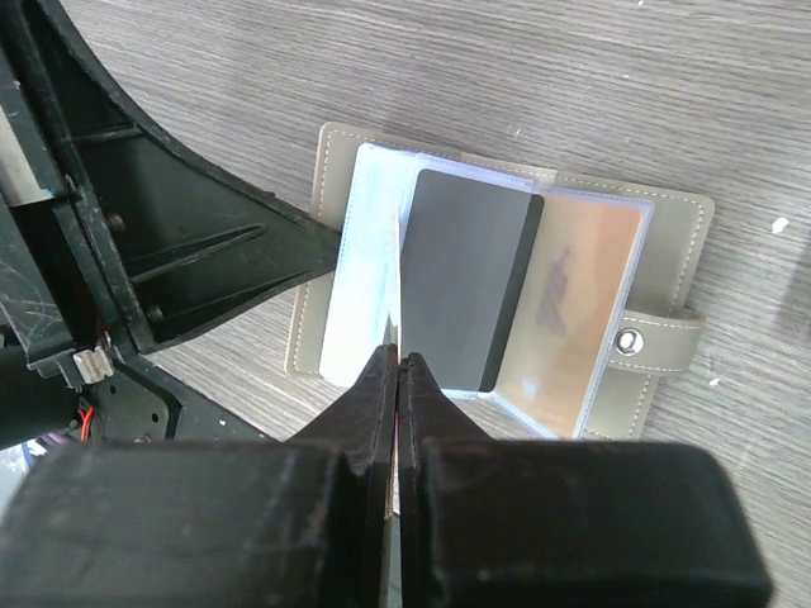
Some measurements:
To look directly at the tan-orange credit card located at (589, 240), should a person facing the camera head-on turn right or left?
left
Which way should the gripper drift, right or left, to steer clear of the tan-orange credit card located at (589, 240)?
left
